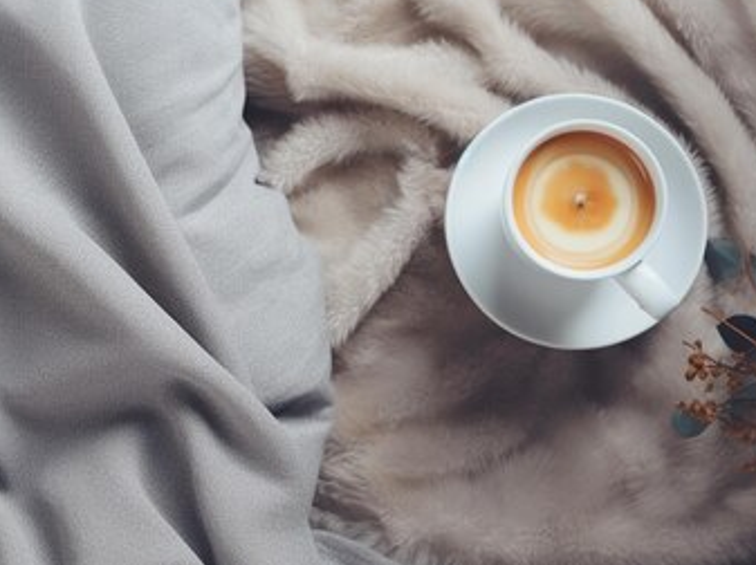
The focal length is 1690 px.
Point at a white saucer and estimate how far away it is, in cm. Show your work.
Position in the image: (537, 288)
Edges: (447, 236), (705, 225)
Apparent size = sqrt((705 - 447)^2 + (236 - 225)^2) = 258 px
Real size ≈ 14.3 cm
Distance from the camera = focal length * real size / apparent size = 1690 * 14.3 / 258 = 93.7 cm
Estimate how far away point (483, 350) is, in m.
0.964
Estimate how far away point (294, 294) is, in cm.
90.5
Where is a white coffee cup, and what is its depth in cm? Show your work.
Position in the image: (615, 270)
Edges: (539, 133), (667, 312)
Apparent size = sqrt((667 - 539)^2 + (312 - 133)^2) = 220 px
Real size ≈ 11.6 cm
Distance from the camera = focal length * real size / apparent size = 1690 * 11.6 / 220 = 89.1 cm
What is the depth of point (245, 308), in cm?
89.1
